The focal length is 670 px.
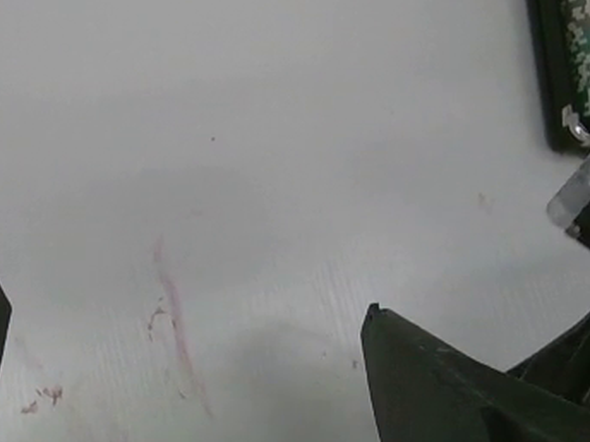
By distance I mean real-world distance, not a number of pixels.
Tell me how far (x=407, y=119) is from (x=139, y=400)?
0.904ft

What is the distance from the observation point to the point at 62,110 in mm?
419

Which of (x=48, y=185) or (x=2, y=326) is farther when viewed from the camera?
(x=48, y=185)

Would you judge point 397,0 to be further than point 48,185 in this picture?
Yes

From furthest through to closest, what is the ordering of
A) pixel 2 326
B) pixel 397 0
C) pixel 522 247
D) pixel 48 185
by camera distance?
pixel 397 0 → pixel 522 247 → pixel 48 185 → pixel 2 326

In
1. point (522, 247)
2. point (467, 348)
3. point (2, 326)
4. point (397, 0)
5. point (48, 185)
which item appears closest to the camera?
point (2, 326)

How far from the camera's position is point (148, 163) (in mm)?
427

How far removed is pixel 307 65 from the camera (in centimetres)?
49.0

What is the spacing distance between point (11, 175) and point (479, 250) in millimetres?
320

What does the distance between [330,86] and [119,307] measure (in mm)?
220

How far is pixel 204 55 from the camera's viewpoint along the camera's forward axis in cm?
46.5

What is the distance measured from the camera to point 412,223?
47.8 cm

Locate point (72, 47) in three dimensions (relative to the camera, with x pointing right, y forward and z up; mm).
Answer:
(-148, 434, 116)

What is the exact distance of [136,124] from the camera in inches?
17.04

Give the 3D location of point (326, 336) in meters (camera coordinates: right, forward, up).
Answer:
(0.019, 0.432, -0.074)

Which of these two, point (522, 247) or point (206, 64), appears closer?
point (206, 64)

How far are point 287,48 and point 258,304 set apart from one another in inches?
7.41

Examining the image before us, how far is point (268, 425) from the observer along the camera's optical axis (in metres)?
0.40

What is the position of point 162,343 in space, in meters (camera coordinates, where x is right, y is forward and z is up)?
(-0.080, 0.395, -0.074)

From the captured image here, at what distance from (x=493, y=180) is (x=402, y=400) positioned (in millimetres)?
410

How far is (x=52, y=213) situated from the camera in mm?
397

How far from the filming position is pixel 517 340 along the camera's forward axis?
0.48 meters

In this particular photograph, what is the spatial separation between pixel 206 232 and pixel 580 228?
24.3 centimetres
